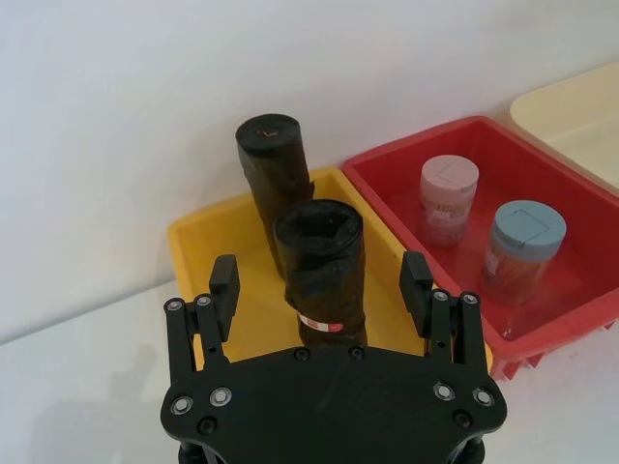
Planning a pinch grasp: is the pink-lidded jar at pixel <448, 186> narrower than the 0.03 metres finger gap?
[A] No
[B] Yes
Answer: A
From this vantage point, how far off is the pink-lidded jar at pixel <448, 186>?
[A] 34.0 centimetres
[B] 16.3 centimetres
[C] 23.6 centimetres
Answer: A
